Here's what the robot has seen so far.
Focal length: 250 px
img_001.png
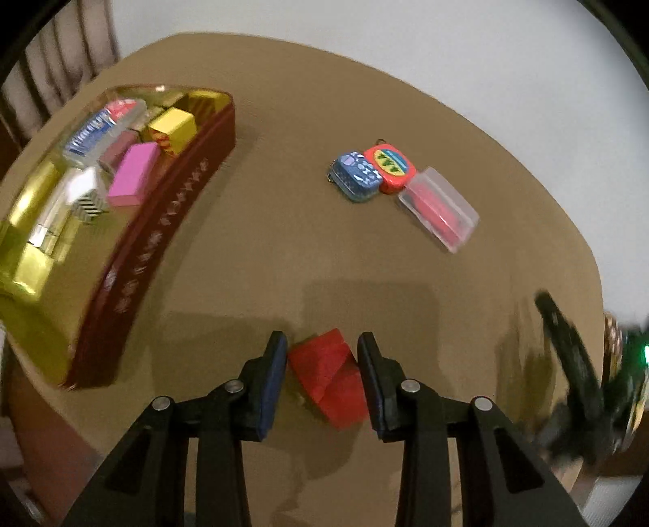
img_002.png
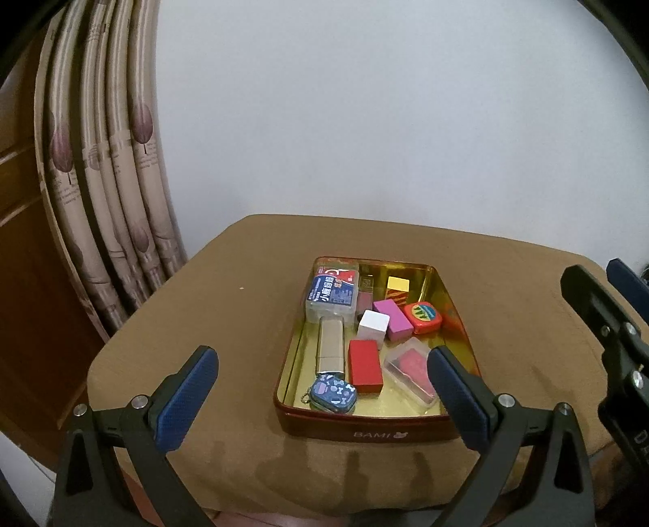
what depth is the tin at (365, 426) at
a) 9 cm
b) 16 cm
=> b)
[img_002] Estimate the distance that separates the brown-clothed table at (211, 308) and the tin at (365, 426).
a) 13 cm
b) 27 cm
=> b)
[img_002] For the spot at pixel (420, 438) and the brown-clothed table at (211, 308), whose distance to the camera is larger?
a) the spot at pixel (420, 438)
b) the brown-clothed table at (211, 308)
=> b)
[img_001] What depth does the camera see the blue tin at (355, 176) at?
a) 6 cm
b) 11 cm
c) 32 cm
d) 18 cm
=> d)
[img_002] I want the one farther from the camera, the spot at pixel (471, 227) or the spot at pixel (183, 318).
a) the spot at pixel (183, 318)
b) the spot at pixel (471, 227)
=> b)
